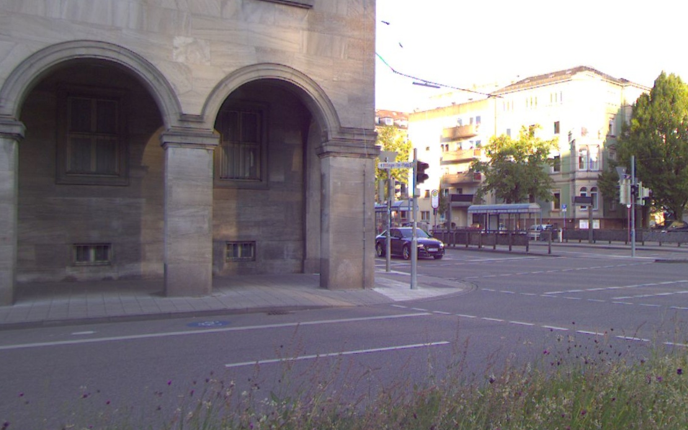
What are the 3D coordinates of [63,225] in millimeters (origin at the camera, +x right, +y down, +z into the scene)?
(-6758, 241, 16176)

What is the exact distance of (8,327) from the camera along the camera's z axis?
10805 mm

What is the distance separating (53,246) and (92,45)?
17.5 feet

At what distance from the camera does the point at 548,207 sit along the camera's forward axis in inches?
2496

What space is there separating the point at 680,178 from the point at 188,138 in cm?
4910

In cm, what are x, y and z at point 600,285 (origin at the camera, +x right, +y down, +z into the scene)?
(660, 176, 1503)

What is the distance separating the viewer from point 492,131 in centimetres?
6975

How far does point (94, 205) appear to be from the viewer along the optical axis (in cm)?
1639

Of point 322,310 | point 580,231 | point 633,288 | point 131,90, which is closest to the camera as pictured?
point 322,310

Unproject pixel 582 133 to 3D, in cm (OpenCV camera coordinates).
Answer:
(2503, -832, 6141)

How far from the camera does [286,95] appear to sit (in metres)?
18.2

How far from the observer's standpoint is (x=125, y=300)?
41.7 ft

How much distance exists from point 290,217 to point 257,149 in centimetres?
209

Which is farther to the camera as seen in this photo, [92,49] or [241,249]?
[241,249]

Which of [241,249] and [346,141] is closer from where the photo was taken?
[346,141]

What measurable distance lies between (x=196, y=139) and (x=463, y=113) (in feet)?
208

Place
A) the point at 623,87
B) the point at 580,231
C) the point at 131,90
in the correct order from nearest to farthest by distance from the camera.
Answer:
the point at 131,90
the point at 580,231
the point at 623,87

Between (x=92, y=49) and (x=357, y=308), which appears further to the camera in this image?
(x=92, y=49)

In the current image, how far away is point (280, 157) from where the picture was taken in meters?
18.1

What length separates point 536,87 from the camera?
212ft

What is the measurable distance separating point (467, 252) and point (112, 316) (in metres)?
20.4

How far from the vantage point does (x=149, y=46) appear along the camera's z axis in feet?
44.5

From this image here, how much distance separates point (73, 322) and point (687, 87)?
189 feet
